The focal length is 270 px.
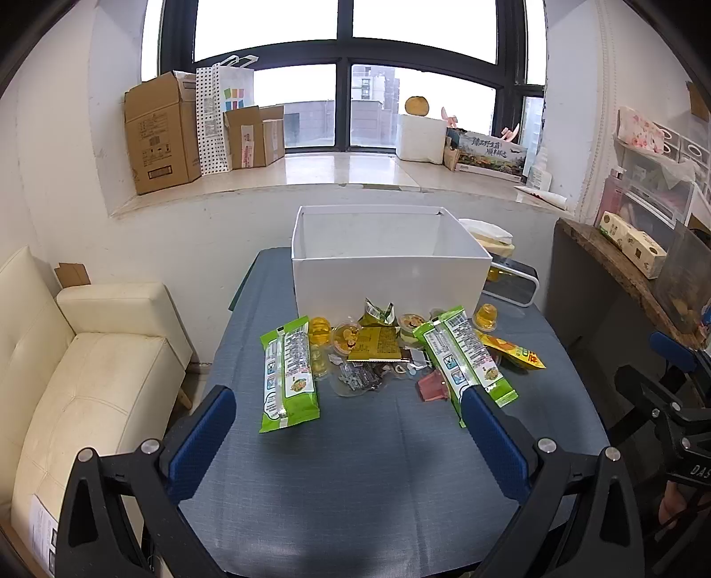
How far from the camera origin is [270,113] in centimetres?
81.3

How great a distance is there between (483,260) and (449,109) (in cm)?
98.8

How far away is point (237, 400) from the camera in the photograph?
308 mm

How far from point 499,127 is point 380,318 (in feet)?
3.79

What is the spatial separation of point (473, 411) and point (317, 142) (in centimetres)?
118.1

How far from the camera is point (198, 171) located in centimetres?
72.0

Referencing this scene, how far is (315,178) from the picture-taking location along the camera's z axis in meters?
0.62

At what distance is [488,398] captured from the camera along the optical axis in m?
0.09

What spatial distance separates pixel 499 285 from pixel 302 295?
360mm

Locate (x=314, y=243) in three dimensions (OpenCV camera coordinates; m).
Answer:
(-0.073, -0.128, 0.536)

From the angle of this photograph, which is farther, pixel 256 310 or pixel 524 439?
pixel 256 310

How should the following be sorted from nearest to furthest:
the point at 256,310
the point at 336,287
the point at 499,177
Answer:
the point at 336,287 < the point at 256,310 < the point at 499,177

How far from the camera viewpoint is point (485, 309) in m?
0.41

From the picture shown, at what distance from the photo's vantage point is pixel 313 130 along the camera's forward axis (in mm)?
962

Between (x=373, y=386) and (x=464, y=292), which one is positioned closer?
(x=373, y=386)

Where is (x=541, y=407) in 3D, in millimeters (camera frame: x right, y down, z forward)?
(266, 140, 295)

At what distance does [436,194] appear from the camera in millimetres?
601

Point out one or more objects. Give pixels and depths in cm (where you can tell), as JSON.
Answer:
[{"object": "cream sofa", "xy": [89, 369]}, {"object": "open white box", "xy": [391, 271], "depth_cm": 35.5}]
